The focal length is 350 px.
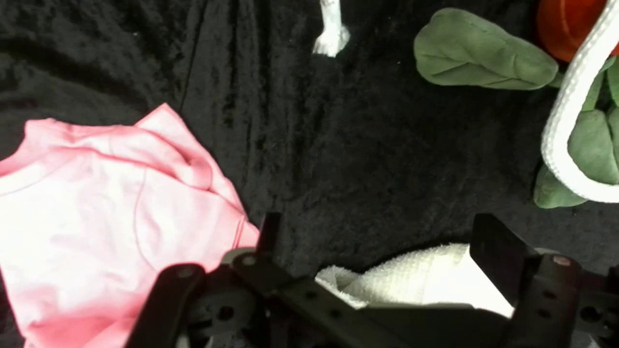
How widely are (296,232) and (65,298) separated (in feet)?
0.592

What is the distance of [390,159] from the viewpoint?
272 mm

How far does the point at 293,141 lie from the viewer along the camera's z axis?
267 millimetres

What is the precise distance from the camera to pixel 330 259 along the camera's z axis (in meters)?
0.300

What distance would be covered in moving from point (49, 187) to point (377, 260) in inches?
9.84

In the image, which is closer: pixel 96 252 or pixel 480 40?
pixel 480 40

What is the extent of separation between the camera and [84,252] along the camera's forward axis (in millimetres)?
260

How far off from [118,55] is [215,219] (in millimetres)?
134

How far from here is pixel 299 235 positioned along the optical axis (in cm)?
29.2

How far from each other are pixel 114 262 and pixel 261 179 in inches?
4.86

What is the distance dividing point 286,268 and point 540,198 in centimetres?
21.0

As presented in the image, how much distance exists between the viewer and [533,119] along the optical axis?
0.264 metres

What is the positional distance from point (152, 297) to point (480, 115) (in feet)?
0.818

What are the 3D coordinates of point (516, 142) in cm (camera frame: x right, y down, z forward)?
(15.6, -2.6, 26.9)

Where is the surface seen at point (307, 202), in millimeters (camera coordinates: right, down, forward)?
(-3, 21, 283)

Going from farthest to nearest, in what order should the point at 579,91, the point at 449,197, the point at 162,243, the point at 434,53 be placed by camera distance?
the point at 449,197 → the point at 162,243 → the point at 434,53 → the point at 579,91

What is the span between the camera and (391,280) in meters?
0.285

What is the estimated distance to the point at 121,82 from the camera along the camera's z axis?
0.829ft

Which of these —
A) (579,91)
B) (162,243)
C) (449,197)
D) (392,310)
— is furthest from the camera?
(449,197)

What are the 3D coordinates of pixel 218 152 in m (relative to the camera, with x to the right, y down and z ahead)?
(-0.070, -0.017, 0.270)

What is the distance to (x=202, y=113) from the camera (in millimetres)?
260

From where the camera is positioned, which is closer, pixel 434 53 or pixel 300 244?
pixel 434 53

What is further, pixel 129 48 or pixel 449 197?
pixel 449 197
